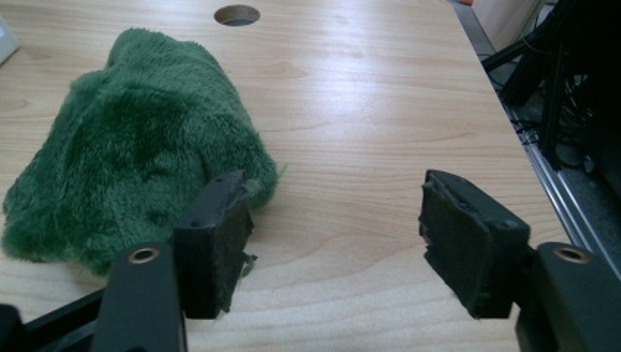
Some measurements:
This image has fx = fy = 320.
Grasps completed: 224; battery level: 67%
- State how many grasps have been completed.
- 224 grasps
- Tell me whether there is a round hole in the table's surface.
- Yes, the table has a round hole in it.
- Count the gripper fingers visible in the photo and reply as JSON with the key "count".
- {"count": 2}
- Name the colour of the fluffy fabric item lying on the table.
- The fluffy fabric item is green.
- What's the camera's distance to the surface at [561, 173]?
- about 111.3 cm
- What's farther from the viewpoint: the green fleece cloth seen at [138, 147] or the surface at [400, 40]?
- the surface at [400, 40]
